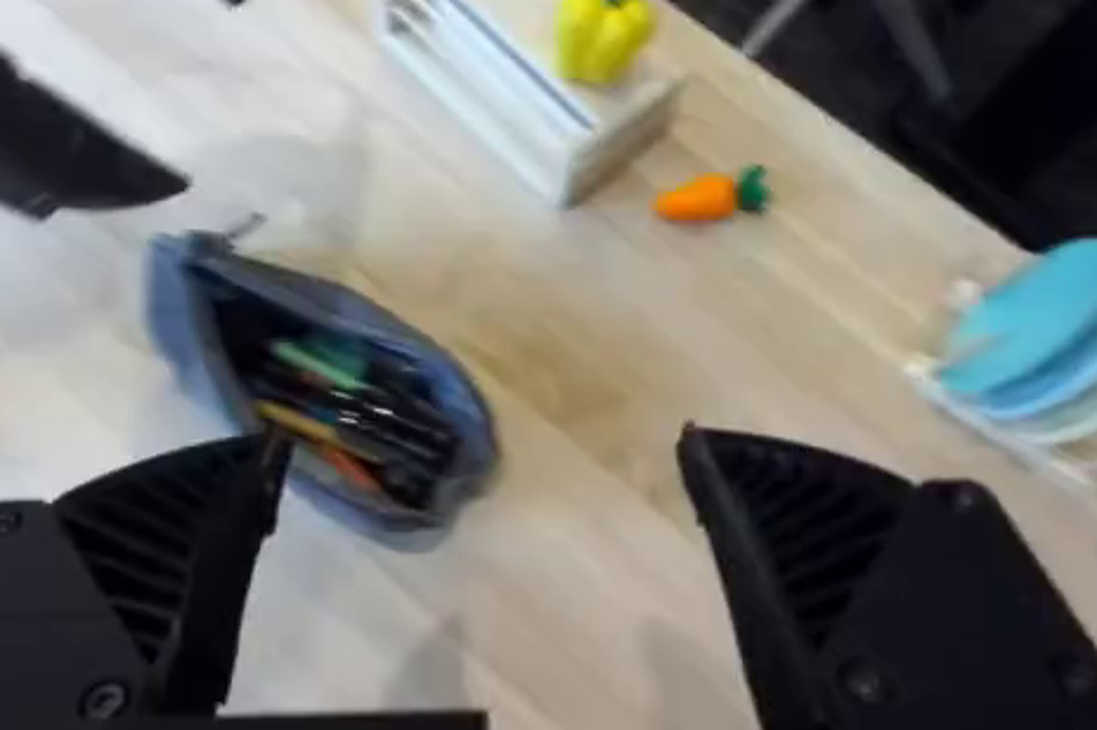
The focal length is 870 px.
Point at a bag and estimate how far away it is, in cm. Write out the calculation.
Position in the image: (448, 409)
Opposite edges: (150, 248), (471, 497)
Apparent size = √((471 − 150)² + (497 − 248)²) = 406 px
Physical size ≈ 23.1 cm
Depth = focal length × physical size ÷ apparent size = 870 × 23.1 ÷ 406 = 49.5 cm
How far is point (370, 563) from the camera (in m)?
0.505
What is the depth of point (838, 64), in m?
1.784
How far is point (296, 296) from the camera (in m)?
0.460
